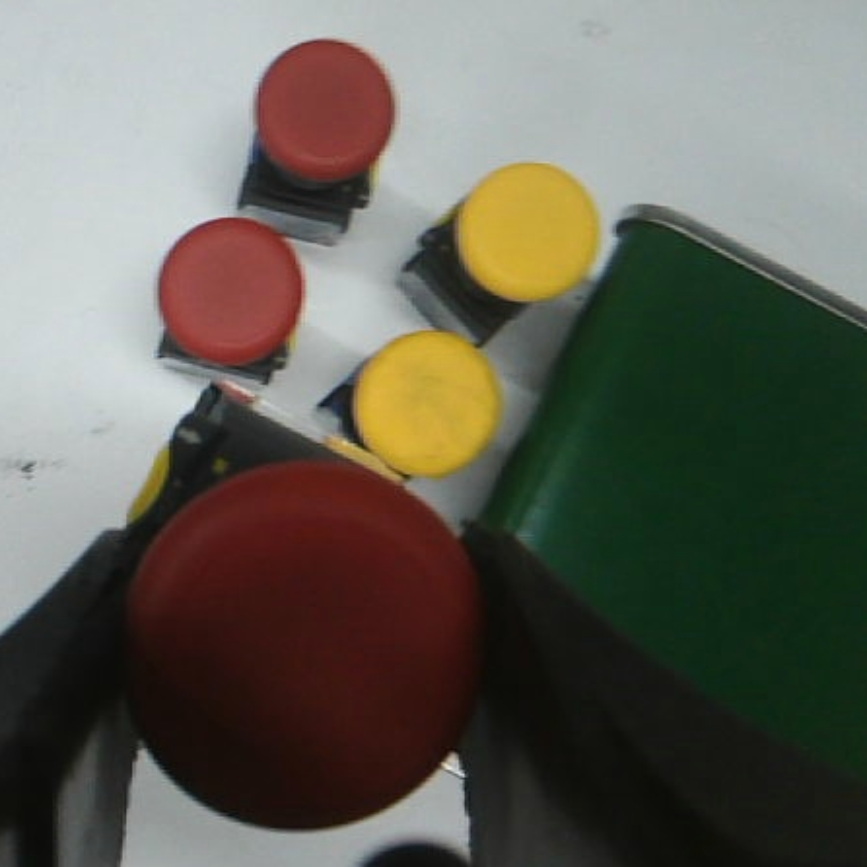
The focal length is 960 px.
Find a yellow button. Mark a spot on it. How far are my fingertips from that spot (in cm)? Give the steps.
Where the fingertips would meet: at (299, 652), depth ≈ 11.6 cm
Yellow button: at (527, 224), depth ≈ 25.3 cm
Ahead = object depth − fingertip depth = 25.3 − 11.6 = 13.7 cm
Right of the fingertips ≈ 6.0 cm
Down from the fingertips ≈ -7.4 cm
Straight-line distance = √(ahead² + right² + down²) = √(13.7² + 6.0² + (-7.4)²) = 16.7 cm
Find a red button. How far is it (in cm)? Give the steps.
Position in the image: (325, 94)
Edge pixels: (325, 39), (325, 181)
Size in the image = 181 − 39 = 142 px
Real size ≈ 3.7 cm
Depth = focal length × real size / size in the image = 960 × 3.7 / 142 = 25.0 cm
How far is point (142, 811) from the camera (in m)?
0.298
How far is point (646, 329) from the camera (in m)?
0.259
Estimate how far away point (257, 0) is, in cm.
33.3
